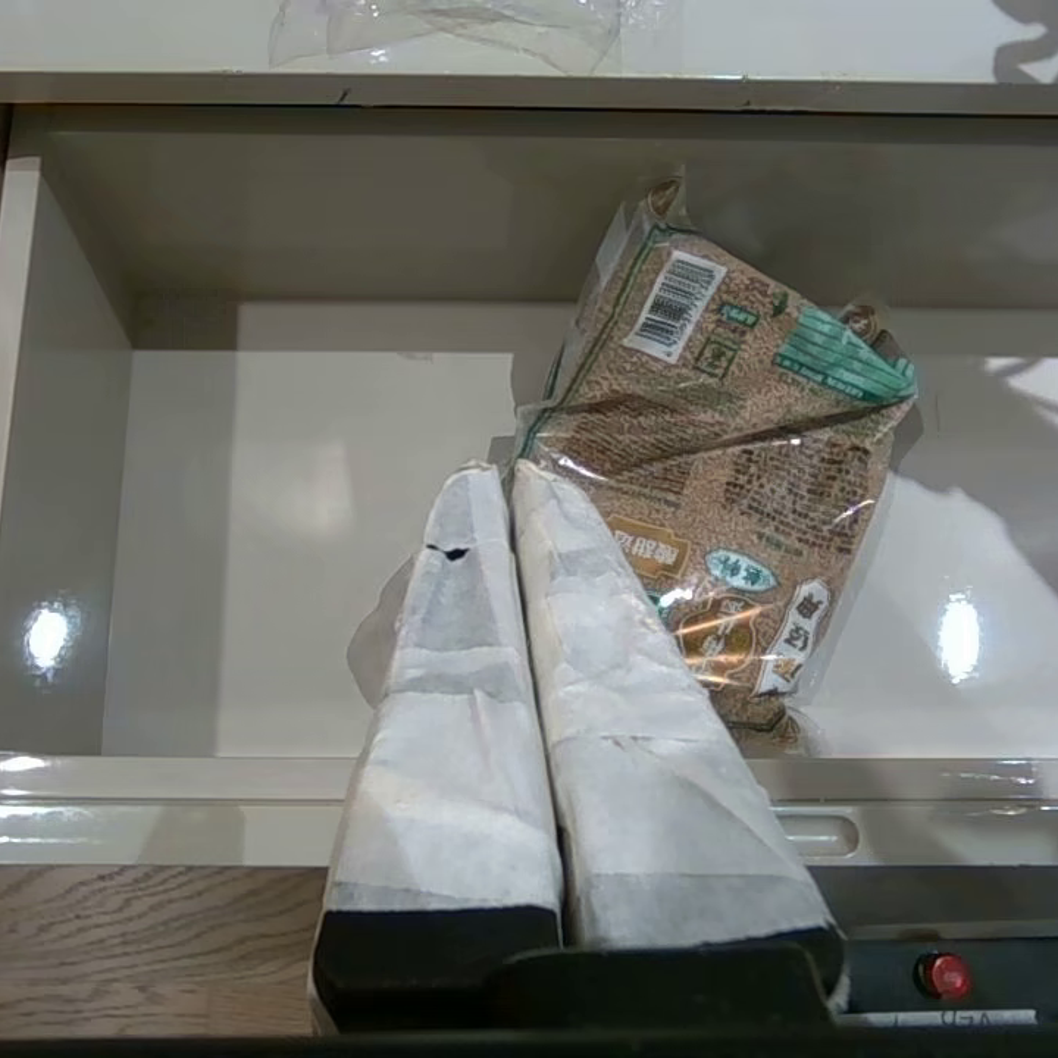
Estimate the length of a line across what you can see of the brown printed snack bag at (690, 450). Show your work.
Physical size ≈ 17.9 cm
Opposite edges: (548, 383), (862, 532)
Size in pixels = sqrt((862 - 548)^2 + (532 - 383)^2) = 348 px
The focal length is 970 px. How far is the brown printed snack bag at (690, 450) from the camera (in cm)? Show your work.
Distance = focal length * physical size / size in pixels = 970 * 17.9 / 348 = 49.9 cm
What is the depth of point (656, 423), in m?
0.513
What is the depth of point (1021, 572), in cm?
54.4
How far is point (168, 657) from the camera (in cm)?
52.6
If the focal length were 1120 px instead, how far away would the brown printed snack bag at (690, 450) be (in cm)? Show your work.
Distance = focal length * physical size / size in pixels = 1120 * 17.9 / 348 = 57.6 cm
